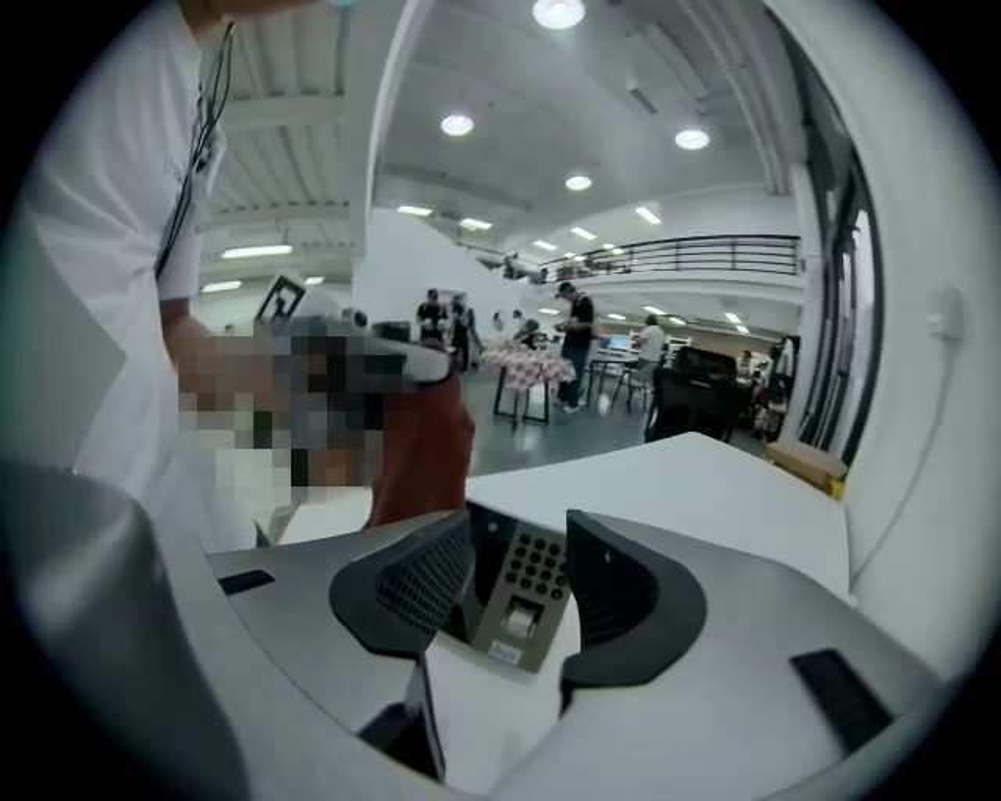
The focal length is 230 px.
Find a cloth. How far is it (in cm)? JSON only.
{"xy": [419, 446], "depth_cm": 16.8}
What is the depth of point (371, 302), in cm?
354.2
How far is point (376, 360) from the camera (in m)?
0.162
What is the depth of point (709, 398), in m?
0.975
